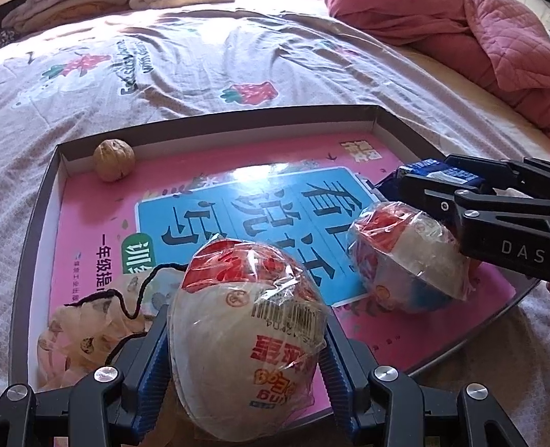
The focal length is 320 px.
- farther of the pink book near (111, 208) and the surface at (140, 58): the surface at (140, 58)
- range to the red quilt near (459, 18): 593mm
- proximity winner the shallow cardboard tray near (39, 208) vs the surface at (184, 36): the shallow cardboard tray near (39, 208)
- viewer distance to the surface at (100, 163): 203mm
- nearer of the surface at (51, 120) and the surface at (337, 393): the surface at (337, 393)
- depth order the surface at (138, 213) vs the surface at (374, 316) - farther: the surface at (138, 213)
